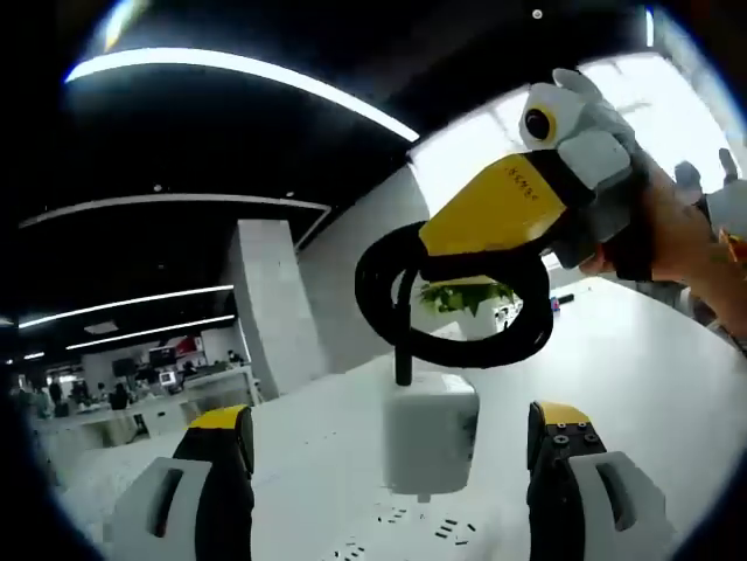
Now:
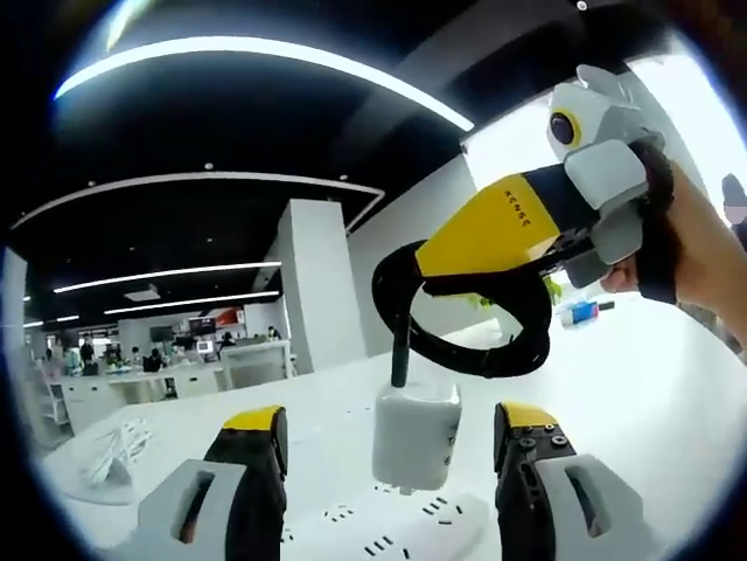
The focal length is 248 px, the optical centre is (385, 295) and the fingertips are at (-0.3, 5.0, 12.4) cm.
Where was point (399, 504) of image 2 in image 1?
[409, 532]
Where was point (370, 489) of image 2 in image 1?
[374, 520]
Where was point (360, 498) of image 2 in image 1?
[366, 531]
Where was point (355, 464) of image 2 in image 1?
[351, 489]
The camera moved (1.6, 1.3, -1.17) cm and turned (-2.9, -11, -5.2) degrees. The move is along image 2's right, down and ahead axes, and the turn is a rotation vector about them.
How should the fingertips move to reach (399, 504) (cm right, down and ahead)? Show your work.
Match in image 1: (409, 532)
Lens distortion: too large to triangulate
Estimated depth ≈ 14.9 cm
Right of the camera ≈ 1.2 cm
Down from the camera ≈ 17.0 cm
From the fingertips = (right, down, depth) − fingertips = (1.2, 17.0, 14.9) − (-0.3, 5.0, 12.4) = (1.5, 12.0, 2.5) cm
If I closed now, would that point be between the fingertips? no
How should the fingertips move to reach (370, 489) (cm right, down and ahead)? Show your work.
Match in image 1: (374, 520)
Lens distortion: too large to triangulate
Estimated depth ≈ 17.6 cm
Right of the camera ≈ -1.3 cm
Down from the camera ≈ 17.6 cm
From the fingertips = (right, down, depth) − fingertips = (-1.3, 17.6, 17.6) − (-0.3, 5.0, 12.4) = (-1.0, 12.6, 5.2) cm
If I closed now, would that point be between the fingertips? no
